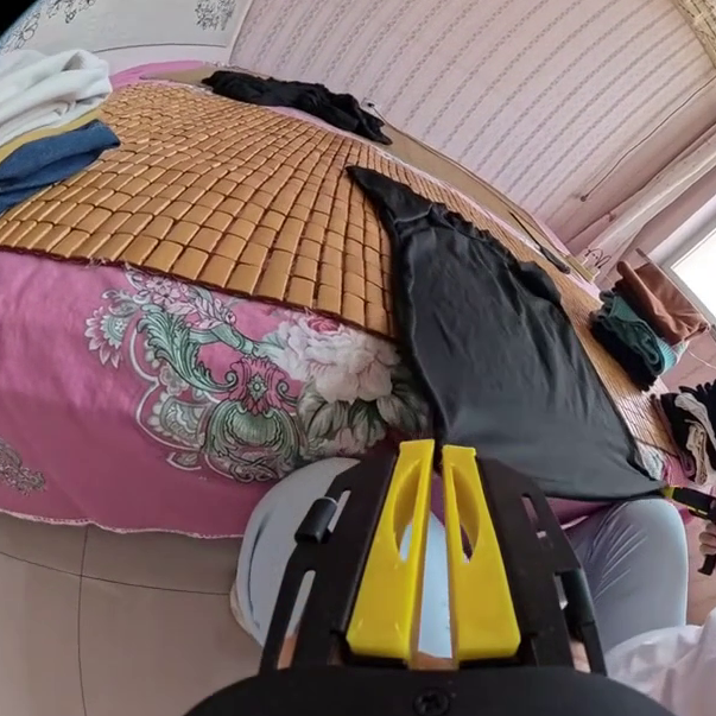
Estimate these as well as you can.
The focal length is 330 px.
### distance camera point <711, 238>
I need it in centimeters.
Roughly 155.0 cm.

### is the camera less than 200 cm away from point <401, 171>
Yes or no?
yes

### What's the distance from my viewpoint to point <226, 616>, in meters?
Its depth is about 0.488 m.

